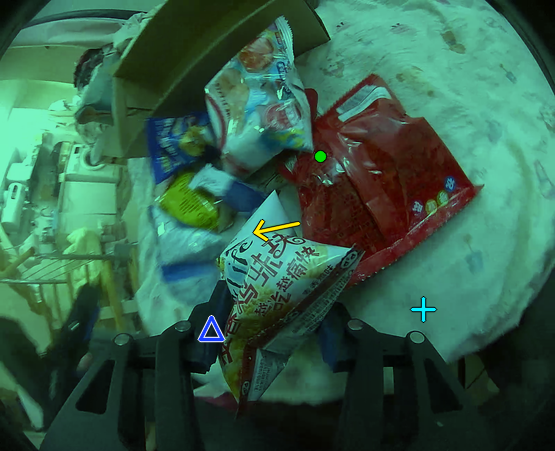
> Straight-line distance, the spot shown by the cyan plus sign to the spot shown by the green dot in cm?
11 cm
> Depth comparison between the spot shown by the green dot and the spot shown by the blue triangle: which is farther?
the spot shown by the green dot
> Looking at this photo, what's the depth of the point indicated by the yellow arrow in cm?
10 cm
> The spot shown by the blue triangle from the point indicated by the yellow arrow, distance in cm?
5 cm
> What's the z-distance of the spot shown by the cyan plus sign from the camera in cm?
9 cm
